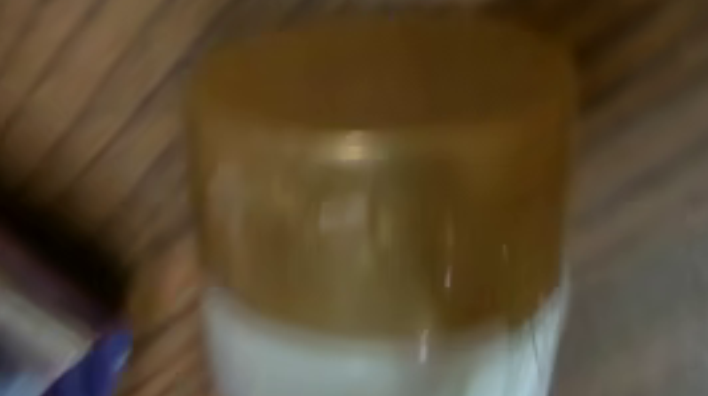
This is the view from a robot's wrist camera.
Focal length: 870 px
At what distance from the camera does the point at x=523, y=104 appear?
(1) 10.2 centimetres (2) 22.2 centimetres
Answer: 1
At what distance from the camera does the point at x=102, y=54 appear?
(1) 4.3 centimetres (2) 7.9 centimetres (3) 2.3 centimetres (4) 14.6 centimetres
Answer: 4
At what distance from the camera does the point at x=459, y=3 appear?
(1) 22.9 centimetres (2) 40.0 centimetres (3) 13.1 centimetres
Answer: 3
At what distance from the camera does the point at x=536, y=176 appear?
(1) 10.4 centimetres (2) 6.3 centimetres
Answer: 1
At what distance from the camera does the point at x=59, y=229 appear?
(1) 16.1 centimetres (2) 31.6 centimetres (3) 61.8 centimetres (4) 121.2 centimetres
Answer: 1
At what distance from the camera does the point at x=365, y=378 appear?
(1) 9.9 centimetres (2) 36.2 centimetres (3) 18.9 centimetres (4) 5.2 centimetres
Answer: 1
